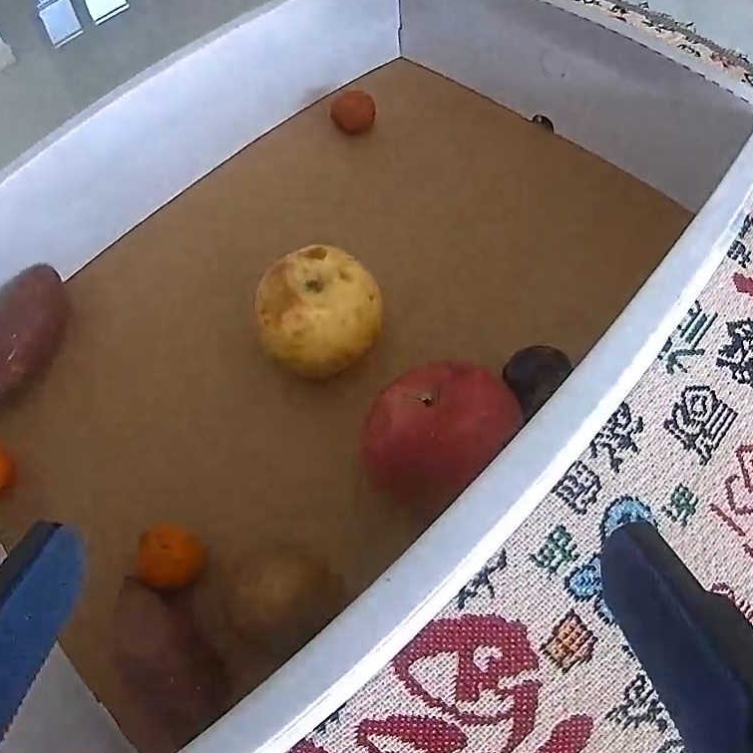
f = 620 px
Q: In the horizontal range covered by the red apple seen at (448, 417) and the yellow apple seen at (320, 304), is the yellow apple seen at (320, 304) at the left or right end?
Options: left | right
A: left
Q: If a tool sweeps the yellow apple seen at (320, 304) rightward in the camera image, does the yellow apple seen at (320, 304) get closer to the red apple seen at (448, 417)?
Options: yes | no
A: yes
